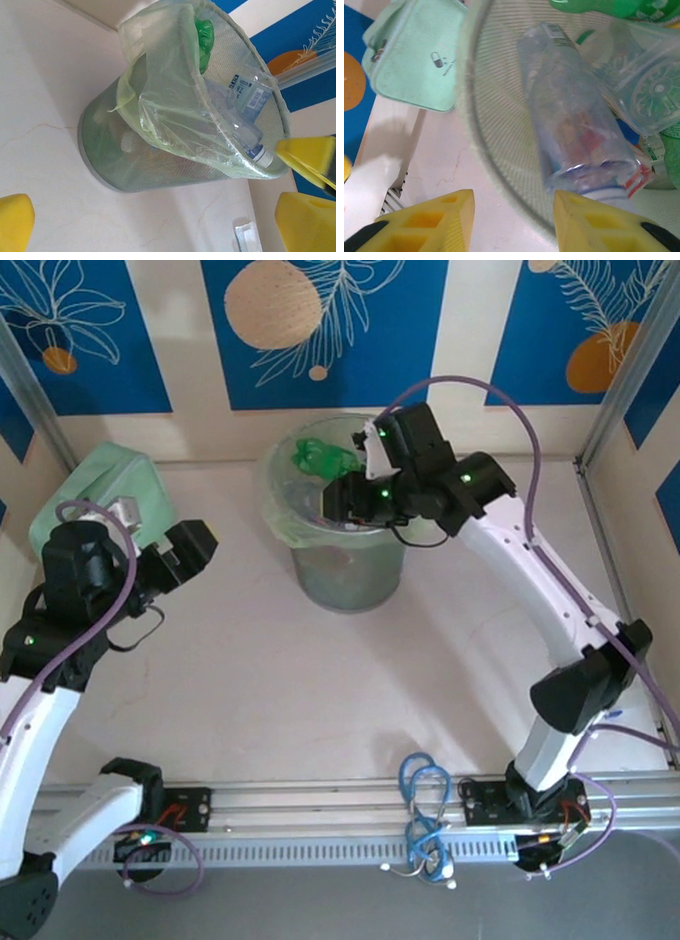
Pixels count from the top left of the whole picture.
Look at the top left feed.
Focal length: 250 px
The bin at column 156, row 153 — depth? Round it. Reply in plain English.
From the lens, the bin at column 156, row 153 is about 0.33 m away.
